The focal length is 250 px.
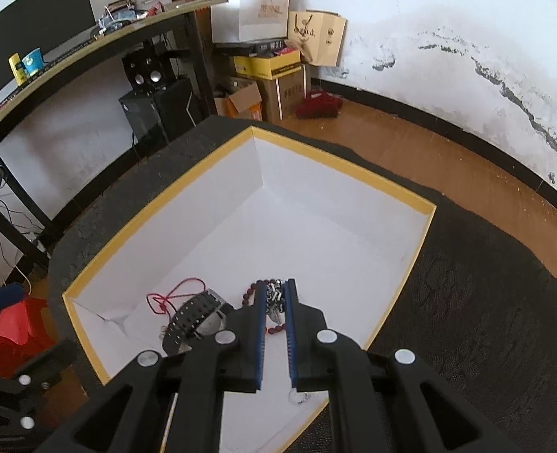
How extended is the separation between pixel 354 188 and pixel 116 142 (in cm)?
132.7

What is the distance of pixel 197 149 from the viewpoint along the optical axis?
475mm

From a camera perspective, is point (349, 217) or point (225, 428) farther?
point (349, 217)

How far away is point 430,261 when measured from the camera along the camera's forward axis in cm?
28.7

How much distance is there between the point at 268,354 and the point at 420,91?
1.497m

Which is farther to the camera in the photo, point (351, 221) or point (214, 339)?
point (351, 221)

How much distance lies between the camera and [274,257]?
0.311 meters

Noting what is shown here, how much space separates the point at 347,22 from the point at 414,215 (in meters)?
1.458

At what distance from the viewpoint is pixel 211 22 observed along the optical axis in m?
0.909

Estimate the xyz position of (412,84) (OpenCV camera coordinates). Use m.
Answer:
(0.767, -0.812, 1.109)

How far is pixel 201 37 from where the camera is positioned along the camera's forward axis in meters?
0.952

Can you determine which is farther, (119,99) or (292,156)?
(119,99)

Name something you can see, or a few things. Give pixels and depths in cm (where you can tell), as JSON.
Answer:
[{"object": "silver chain", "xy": [274, 299]}, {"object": "red cord pendant", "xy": [169, 295]}, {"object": "black watch", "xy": [193, 315], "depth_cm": 21.1}]

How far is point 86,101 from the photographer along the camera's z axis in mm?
822

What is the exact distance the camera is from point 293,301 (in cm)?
10.5

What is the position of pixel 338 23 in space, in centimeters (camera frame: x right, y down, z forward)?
(34.2, -114.0, 102.7)

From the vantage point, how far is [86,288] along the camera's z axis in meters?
0.204

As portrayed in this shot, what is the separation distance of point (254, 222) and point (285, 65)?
107.9cm
